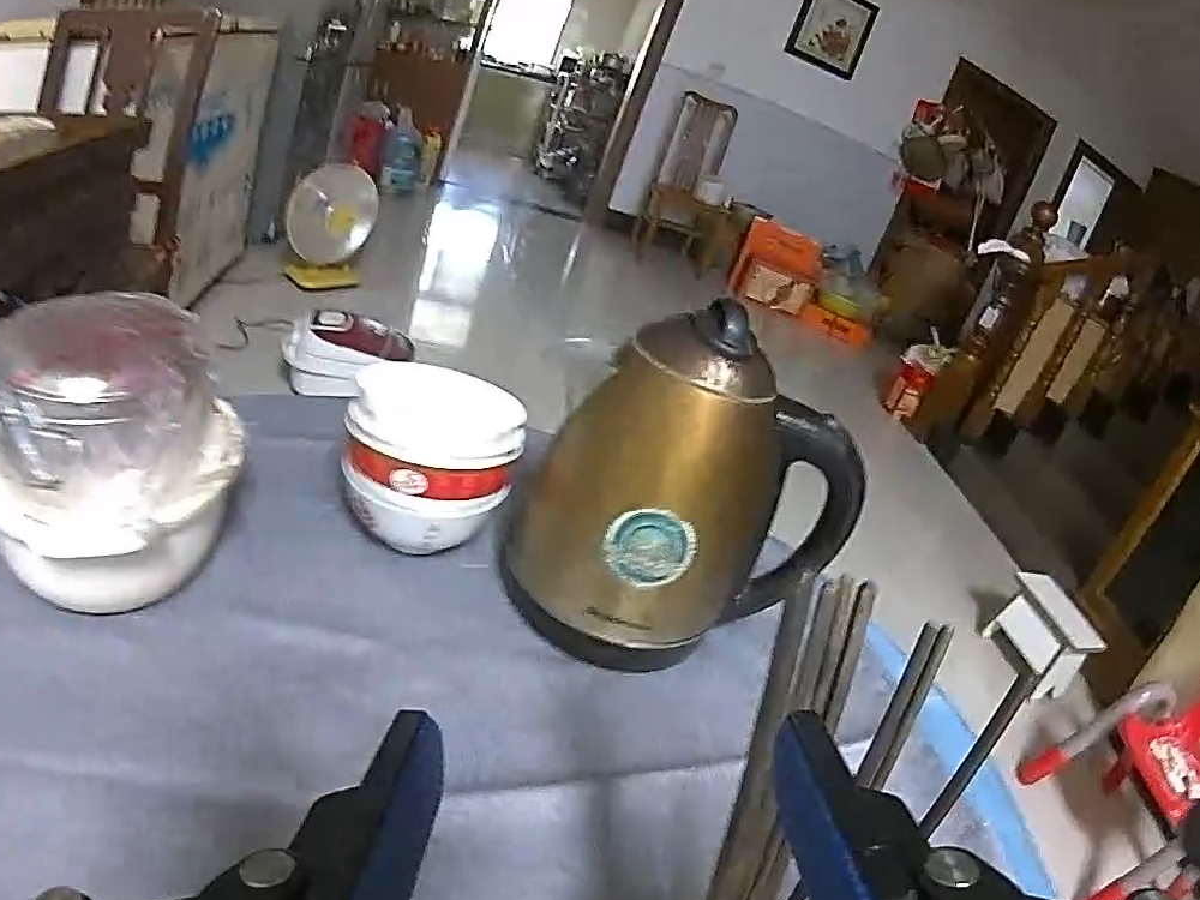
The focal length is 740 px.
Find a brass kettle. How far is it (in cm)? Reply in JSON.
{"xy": [665, 496], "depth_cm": 42.0}
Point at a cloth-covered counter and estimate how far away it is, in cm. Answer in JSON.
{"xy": [123, 675], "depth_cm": 34.5}
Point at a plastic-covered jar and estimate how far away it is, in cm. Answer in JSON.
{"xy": [100, 469], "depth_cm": 30.8}
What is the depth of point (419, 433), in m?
0.438
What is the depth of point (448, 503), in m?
0.455
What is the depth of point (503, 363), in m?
2.304
